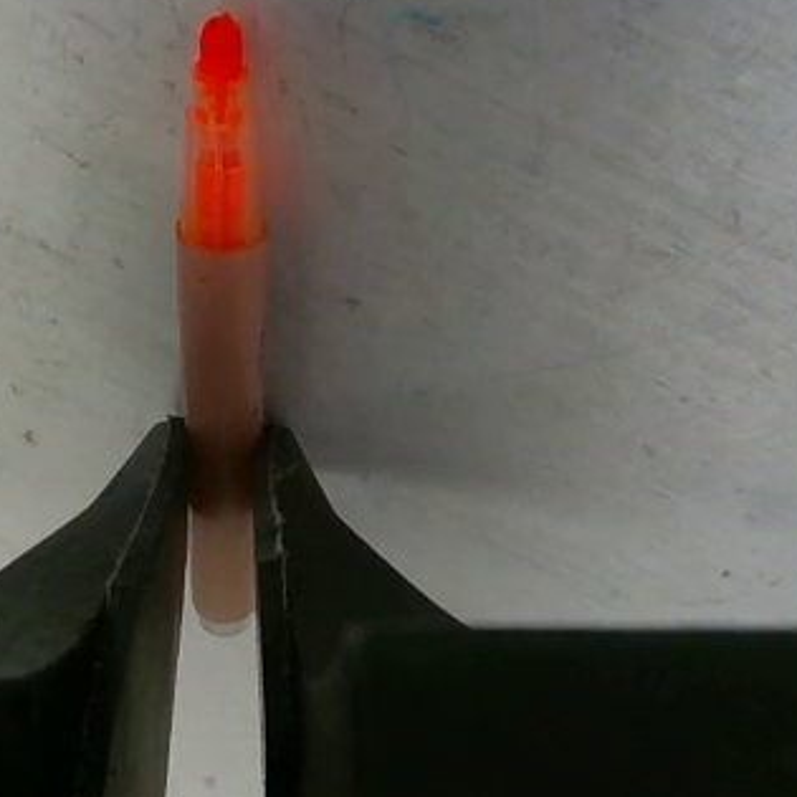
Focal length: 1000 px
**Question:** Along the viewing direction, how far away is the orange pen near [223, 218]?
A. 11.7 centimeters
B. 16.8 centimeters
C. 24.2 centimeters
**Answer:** A.

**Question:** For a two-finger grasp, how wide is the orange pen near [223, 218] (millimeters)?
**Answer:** 11 millimeters

